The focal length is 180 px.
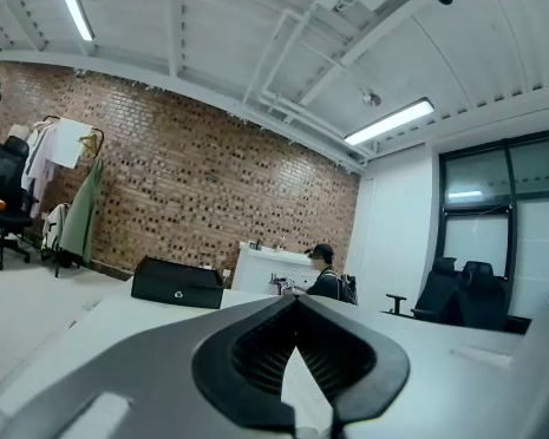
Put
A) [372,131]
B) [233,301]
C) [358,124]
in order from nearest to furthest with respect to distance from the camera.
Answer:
[233,301] < [372,131] < [358,124]

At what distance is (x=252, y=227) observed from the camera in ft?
7.52

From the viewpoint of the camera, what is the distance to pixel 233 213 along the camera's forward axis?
7.250 ft

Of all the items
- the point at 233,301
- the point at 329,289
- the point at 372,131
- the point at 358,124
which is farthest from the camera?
the point at 358,124

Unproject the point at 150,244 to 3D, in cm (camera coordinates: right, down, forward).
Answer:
(-144.4, 30.3, 187.5)

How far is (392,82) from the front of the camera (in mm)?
1365

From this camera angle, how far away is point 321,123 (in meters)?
2.12

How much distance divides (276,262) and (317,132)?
6.747 feet

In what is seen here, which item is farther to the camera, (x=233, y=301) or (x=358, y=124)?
(x=358, y=124)

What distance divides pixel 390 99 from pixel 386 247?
1947 millimetres

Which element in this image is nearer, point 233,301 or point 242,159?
point 233,301

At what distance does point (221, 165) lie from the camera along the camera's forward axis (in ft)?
7.05

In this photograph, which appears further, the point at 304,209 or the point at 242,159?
the point at 304,209

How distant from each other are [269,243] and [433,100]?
273.7 cm

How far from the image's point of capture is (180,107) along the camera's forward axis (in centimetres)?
194.0

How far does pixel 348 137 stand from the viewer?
204.4 cm

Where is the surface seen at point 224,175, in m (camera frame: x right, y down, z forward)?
(-0.627, -0.551, 2.168)

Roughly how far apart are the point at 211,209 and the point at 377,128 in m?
2.18

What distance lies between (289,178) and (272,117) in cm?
92.4

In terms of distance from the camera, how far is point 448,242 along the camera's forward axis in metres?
1.63

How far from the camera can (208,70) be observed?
191.0 centimetres

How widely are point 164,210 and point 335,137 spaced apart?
8.047 ft

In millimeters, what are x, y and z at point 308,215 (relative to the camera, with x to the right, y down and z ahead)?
(506, -61, 2588)
